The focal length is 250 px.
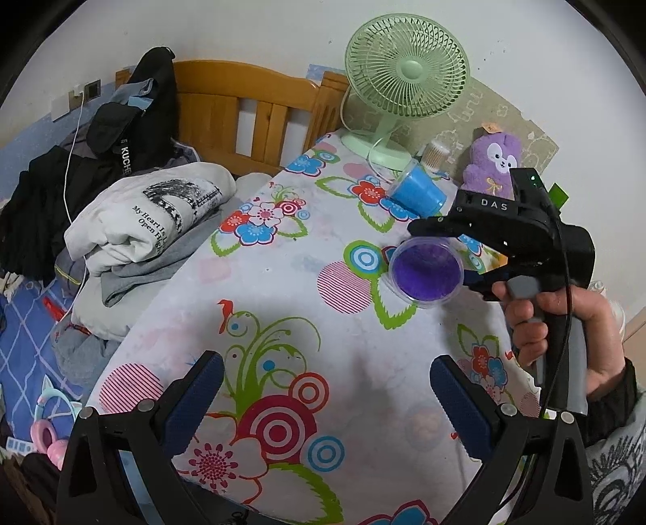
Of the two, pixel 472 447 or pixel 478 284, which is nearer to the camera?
pixel 472 447

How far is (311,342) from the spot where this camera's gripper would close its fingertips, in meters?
0.074

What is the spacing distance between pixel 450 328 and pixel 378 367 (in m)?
0.109

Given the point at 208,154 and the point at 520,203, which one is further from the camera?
the point at 208,154

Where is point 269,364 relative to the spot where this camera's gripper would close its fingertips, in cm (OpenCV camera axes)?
(-4.2, 2.9, 5.0)

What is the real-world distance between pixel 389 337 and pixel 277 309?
0.344 feet

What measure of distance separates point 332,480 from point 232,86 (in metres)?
0.831

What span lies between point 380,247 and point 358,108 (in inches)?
18.01

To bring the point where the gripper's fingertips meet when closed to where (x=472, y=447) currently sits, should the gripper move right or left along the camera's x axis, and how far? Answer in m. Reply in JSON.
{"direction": "right", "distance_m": 0.053}

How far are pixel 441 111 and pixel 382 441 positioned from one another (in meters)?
0.503

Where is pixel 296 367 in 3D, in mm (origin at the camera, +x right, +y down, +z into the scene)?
(-22, 67, 185)

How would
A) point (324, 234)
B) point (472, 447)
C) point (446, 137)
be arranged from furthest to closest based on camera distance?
point (446, 137) → point (324, 234) → point (472, 447)

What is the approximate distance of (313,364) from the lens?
19.0cm

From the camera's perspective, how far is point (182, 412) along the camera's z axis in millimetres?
67

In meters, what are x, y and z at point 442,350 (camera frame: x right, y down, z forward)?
(0.121, 0.071, 0.229)

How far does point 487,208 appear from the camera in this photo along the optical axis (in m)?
0.152

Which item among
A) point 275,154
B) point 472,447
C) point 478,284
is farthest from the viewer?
point 275,154

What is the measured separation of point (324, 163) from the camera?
400 mm

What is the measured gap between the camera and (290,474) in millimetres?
133

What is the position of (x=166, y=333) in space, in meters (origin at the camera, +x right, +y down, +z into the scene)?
(-0.128, 0.042, 0.168)

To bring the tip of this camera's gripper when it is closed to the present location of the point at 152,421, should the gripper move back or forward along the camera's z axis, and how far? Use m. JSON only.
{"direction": "back", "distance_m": 0.074}

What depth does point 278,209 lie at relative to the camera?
11.37 inches

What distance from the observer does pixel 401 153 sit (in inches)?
19.65

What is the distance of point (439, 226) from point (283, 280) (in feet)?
0.494

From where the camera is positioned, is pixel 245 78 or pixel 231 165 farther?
pixel 231 165

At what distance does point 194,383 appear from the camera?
0.263 ft

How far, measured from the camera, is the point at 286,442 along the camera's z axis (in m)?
0.147
